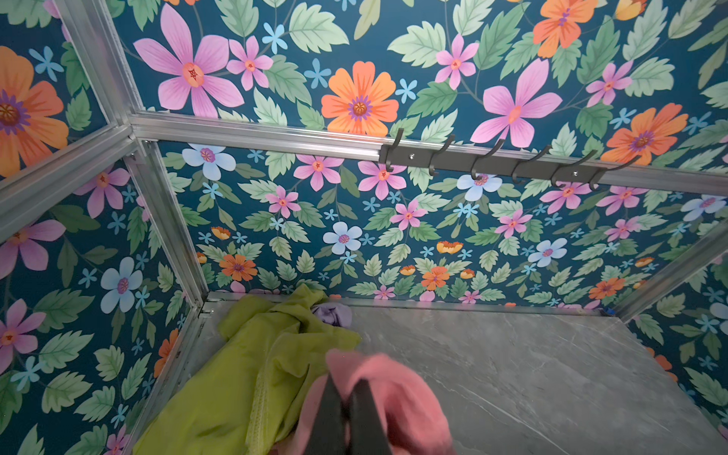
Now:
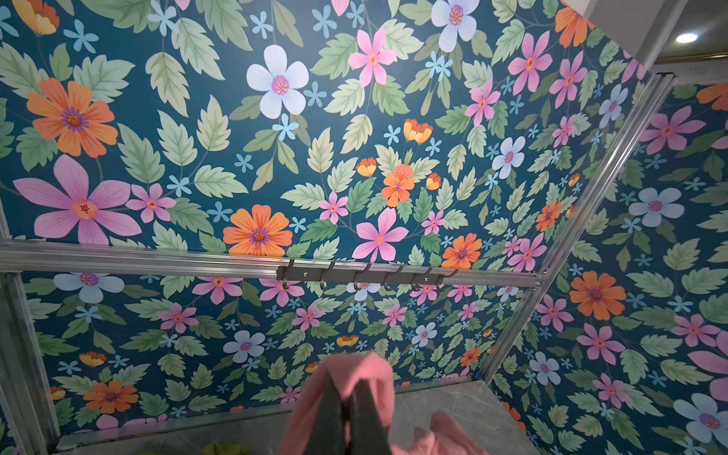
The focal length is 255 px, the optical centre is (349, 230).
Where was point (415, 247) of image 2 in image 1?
[566, 127]
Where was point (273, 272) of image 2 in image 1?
[375, 153]
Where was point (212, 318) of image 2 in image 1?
[312, 205]
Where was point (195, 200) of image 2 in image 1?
[292, 58]
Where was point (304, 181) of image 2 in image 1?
[421, 19]
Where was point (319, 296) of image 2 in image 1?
[422, 191]
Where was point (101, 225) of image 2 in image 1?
[209, 94]
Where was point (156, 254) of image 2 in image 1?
[259, 127]
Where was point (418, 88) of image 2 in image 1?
out of view
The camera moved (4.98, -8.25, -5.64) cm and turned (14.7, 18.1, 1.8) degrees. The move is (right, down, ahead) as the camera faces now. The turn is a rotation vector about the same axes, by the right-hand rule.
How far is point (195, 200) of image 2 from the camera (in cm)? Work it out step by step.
Same point in image 1: (292, 58)
Lens distortion: small, but non-square pixels can throw off triangulation
Depth by eye ≈ 41.3 cm
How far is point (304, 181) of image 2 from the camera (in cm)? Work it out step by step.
Same point in image 1: (421, 19)
Lens distortion: small, but non-square pixels can throw off triangulation
Depth by eye ≈ 45.1 cm
